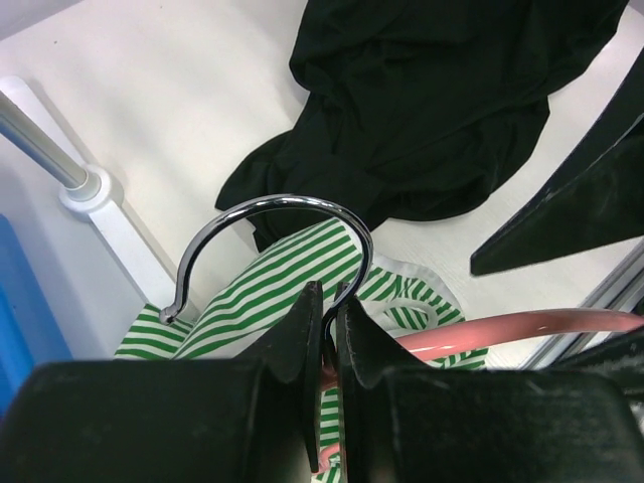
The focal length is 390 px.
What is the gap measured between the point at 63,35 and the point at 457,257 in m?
0.570

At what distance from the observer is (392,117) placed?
435mm

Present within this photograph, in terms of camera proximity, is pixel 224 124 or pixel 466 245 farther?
pixel 224 124

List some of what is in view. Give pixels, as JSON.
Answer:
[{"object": "thin pink plastic hanger", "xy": [523, 327]}, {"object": "chrome metal hook", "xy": [272, 204]}]

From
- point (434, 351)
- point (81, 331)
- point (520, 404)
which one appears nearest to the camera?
point (520, 404)

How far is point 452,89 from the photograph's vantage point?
460 mm

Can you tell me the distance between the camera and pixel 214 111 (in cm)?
47.7

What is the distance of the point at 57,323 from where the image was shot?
38.8 centimetres

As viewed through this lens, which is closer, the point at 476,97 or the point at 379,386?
the point at 379,386

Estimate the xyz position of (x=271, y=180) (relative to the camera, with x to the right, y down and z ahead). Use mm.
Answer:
(-57, -63, 400)

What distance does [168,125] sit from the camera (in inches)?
18.45

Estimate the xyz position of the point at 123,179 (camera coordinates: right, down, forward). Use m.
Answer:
(-0.232, -0.071, 0.444)

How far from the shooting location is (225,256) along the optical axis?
417mm

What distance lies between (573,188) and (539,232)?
0.023 metres

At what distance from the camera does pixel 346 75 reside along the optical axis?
41.7 cm

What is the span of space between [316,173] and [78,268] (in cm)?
26.7

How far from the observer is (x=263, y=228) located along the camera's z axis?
0.387 meters

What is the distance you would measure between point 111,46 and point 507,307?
0.577 meters
